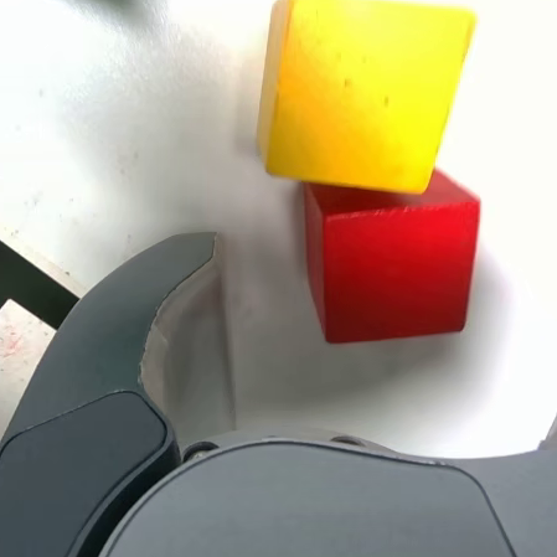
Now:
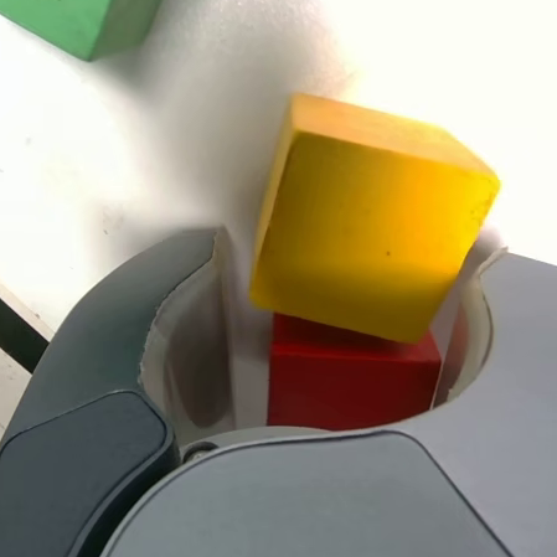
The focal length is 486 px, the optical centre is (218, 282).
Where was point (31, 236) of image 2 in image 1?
[53, 190]
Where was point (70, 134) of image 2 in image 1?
[79, 80]
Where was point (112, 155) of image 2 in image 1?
[120, 94]
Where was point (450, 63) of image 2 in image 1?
out of view
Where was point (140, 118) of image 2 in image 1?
[142, 52]
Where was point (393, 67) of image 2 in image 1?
out of view
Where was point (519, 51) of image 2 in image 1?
out of view
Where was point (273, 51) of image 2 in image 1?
out of view
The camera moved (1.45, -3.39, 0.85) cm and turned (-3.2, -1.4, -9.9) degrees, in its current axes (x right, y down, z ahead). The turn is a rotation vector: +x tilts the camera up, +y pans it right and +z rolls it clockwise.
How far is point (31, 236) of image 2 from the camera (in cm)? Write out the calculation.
Match in image 1: (53, 190)
Lens distortion: small
With the camera's turn undone = (53, 190) rotated by (3.2, 1.4, 9.9) degrees = (85, 136)
Disparity in y = 136 - 236 = -100 px
Pixels from centre = 136 - 282 = -146 px
Depth = (focal length · move down - pixels from centre · move ahead) / disparity = (486 · (-3.39) - (-146) · 0.85) / (-100) = (-1647.54 - (-124.1)) / (-100) = -1523.44 / (-100) = 15.2 cm
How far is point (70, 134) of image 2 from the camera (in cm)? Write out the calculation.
Match in image 1: (79, 80)
Lens distortion: small
With the camera's turn undone = (79, 80) rotated by (3.2, 1.4, 9.9) degrees = (128, 28)
Disparity in y = 28 - 134 = -106 px
Pixels from centre = 28 - 282 = -254 px
Depth = (focal length · move down - pixels from centre · move ahead) / disparity = (486 · (-3.39) - (-254) · 0.85) / (-106) = (-1647.54 - (-215.9)) / (-106) = -1431.64 / (-106) = 13.5 cm
